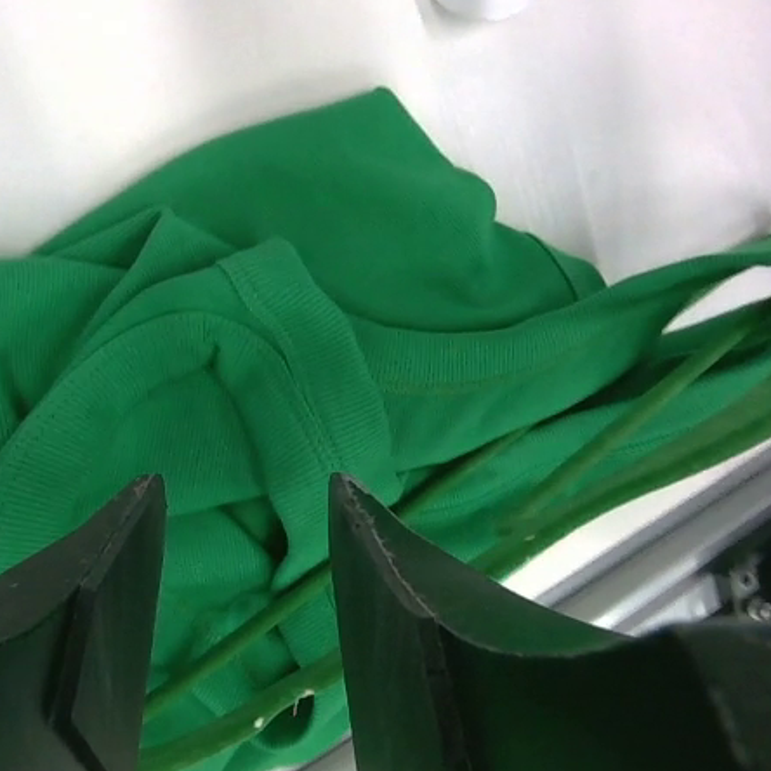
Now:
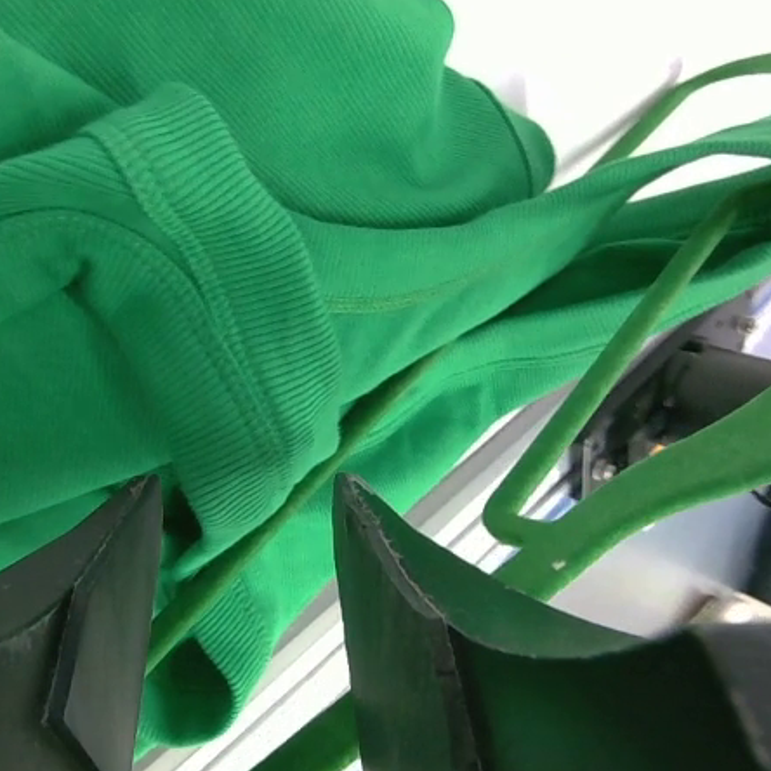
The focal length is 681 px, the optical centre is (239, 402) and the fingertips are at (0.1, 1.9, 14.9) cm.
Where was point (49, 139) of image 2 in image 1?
[194, 269]
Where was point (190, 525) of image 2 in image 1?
[282, 543]
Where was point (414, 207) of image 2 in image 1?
[467, 319]
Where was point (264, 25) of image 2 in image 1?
[344, 203]
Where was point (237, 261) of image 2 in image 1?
[308, 341]
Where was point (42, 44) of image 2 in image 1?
[198, 221]
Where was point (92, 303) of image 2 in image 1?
[219, 373]
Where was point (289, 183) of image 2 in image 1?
[364, 302]
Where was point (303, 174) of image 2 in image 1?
[375, 296]
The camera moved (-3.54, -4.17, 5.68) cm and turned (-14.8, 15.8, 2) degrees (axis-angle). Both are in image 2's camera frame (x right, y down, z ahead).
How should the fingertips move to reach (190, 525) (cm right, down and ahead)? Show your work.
Match in image 1: (282, 543)
Lens distortion: small
Corrected for the turn = (282, 543) rotated by (14.8, -15.8, -2) degrees = (94, 367)
Disparity in y = 367 − 525 = -158 px
Pixels from centre = 367 − 402 = -35 px
Depth = (focal length × move down − pixels from centre × move ahead) / disparity = (681 × (-4.17) − (-35) × 5.68) / (-158) = (-2839.77 − (-198.8)) / (-158) = -2640.97 / (-158) = 16.7 cm
Right of the camera = (x − centre x) × depth / focal length = (190 − 239) × 16.7 / 681 = -1.2 cm
Down from the camera = (y − centre y) × depth / focal length = (525 − 402) × 16.7 / 681 = 3.0 cm
From the fingertips = (right, down, depth) − fingertips = (-1.2, 3.0, 16.7) − (0.1, 1.9, 14.9) = (-1.3, 1.1, 1.8) cm
Between the fingers? no
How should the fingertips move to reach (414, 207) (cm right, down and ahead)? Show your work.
Match in image 1: (467, 319)
Lens distortion: small
Corrected for the turn = (467, 319) rotated by (14.8, -15.8, -2) degrees = (272, 134)
Disparity in x = 272 − 414 = -142 px
Pixels from centre = 272 − 239 = 33 px
Depth = (focal length × move right − pixels from centre × move ahead) / disparity = (681 × (-3.54) − 33 × 5.68) / (-142) = (-2410.74 − 187.44) / (-142) = -2598.18 / (-142) = 18.3 cm
Right of the camera = (x − centre x) × depth / focal length = (414 − 239) × 18.3 / 681 = 4.7 cm
Down from the camera = (y − centre y) × depth / focal length = (207 − 402) × 18.3 / 681 = -5.2 cm
From the fingertips = (right, down, depth) − fingertips = (4.7, -5.2, 18.3) − (0.1, 1.9, 14.9) = (4.6, -7.1, 3.4) cm
Between the fingers? no
